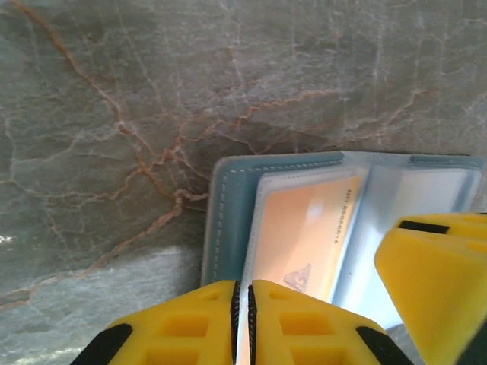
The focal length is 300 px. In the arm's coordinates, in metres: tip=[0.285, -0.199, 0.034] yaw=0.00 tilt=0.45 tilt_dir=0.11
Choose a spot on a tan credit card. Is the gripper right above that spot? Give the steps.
Tan credit card: pixel (304, 228)
Spot straight below the gripper: (239, 287)
Offset right in the image: about 0.030 m
Offset up in the image: about 0.009 m
Image right, in the arm's axes = (cos(yaw), sin(yaw)) = (cos(0.00), sin(0.00)) = (1.000, 0.000)
Image up, in the arm's axes = (-sin(yaw), cos(yaw)) = (0.000, 1.000)
Move = offset right * image right + offset up * image up = 0.030 * (1.000, 0.000) + 0.009 * (0.000, 1.000) = (0.030, 0.009) m
New position = tip + move = (0.285, -0.199) + (0.030, 0.009) = (0.315, -0.190) m
Distance to move = sqrt(0.030^2 + 0.009^2) = 0.031 m
Lined up (within 0.02 m)? 0.031 >= 0.02, so no
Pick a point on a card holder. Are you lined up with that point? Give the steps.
Card holder: pixel (227, 198)
Spot straight below the gripper: (239, 287)
Offset right in the image: about -0.002 m
Offset up in the image: about 0.031 m
Image right, in the arm's axes = (cos(yaw), sin(yaw)) = (cos(0.00), sin(0.00)) = (1.000, 0.000)
Image up, in the arm's axes = (-sin(yaw), cos(yaw)) = (0.000, 1.000)
Move = offset right * image right + offset up * image up = -0.002 * (1.000, 0.000) + 0.031 * (0.000, 1.000) = (-0.002, 0.031) m
New position = tip + move = (0.285, -0.199) + (-0.002, 0.031) = (0.283, -0.168) m
Distance to move = sqrt((-0.002)^2 + 0.031^2) = 0.031 m
Lined up (within 0.02 m)? 0.031 >= 0.02, so no
